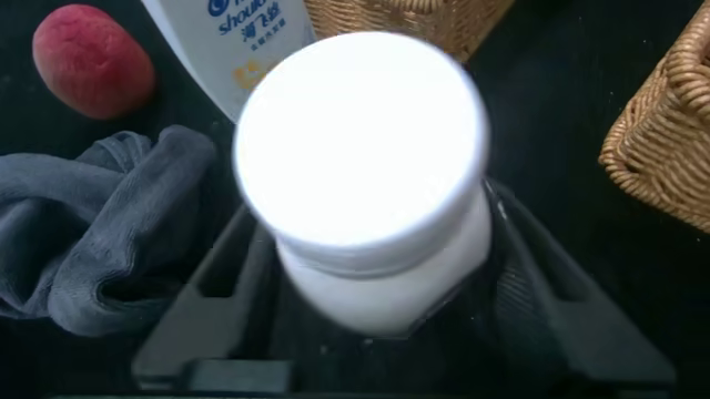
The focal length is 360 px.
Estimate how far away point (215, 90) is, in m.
0.158
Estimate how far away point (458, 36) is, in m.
0.212
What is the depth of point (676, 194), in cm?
16.5
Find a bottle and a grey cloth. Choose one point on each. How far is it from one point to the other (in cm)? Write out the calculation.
Bottle: pixel (361, 149), depth ≈ 7.1 cm
Grey cloth: pixel (100, 211), depth ≈ 18.4 cm
Offset in the image plane ≈ 13.2 cm
Depth offset = 18.4 - 7.1 = 11.3 cm
Total distance = √(offset in the image plane² + depth offset²) = √(13.2² + 11.3²) = 17.4 cm
